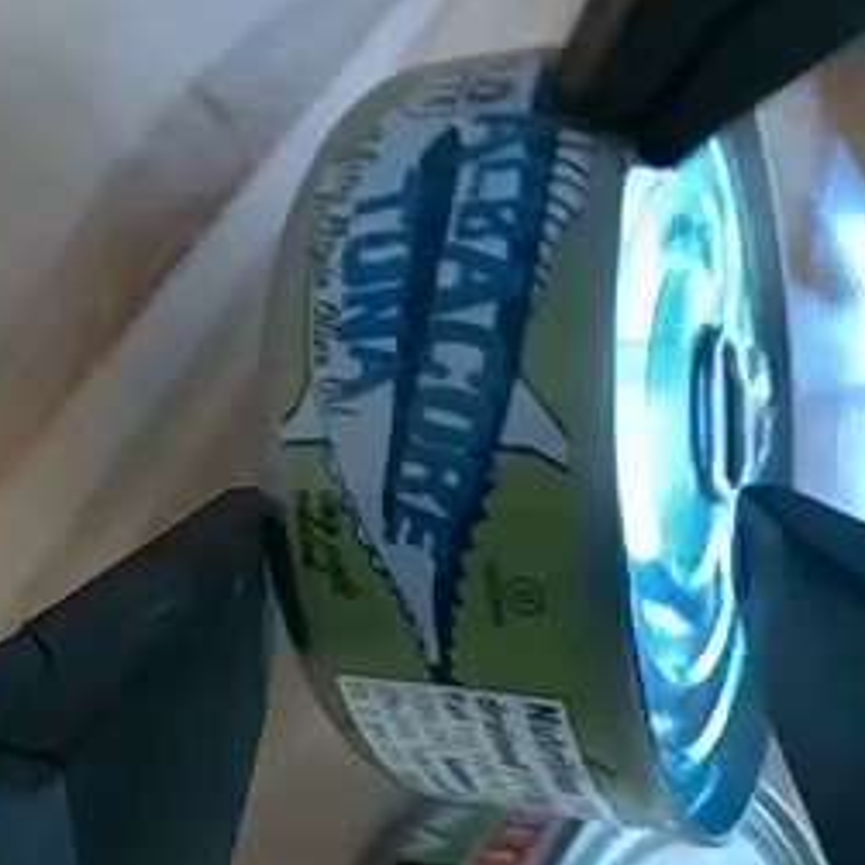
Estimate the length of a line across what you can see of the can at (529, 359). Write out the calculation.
Physical span ≈ 6.4 cm
Edge pixels: (498, 804), (548, 89)
Span in the image = √((548 - 498)² + (804 - 89)²) = 717 px
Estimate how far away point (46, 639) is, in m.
0.073
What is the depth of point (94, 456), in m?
0.136
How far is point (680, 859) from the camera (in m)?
0.145
